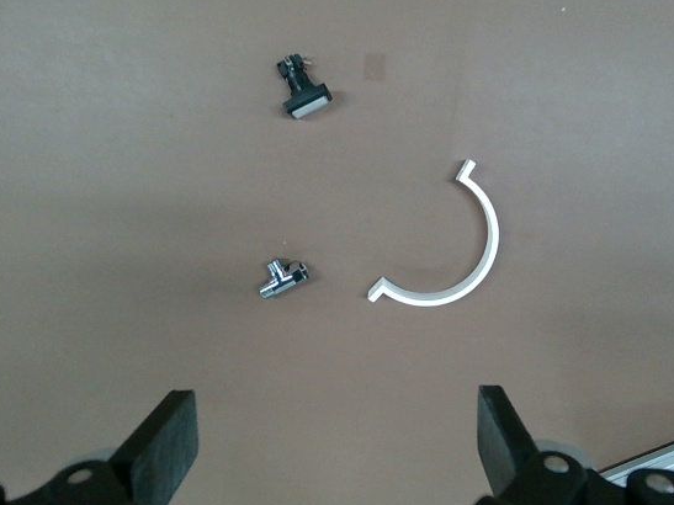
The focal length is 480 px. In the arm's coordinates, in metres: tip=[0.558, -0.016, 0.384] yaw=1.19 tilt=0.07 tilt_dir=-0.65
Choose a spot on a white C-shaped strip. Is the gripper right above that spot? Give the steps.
White C-shaped strip: pixel (383, 287)
Spot straight below the gripper: (367, 219)
Gap right in the image ≈ 0.017 m
Gap up in the image ≈ -0.078 m
Image right, in the arm's axes = (cos(yaw), sin(yaw)) = (cos(1.19), sin(1.19)) = (0.372, 0.928)
Image up, in the arm's axes = (-sin(yaw), cos(yaw)) = (-0.928, 0.372)
Move = gap right × image right + gap up × image up = 0.017 × (0.372, 0.928) + (-0.078) × (-0.928, 0.372) = (0.079, -0.013) m
New position = tip + move = (0.558, -0.016) + (0.079, -0.013) = (0.637, -0.029) m
Length of the move = √(0.079² + (-0.013)²) = 0.080 m
Lined up (within 0.02 m)? 0.080 ≥ 0.02, so no
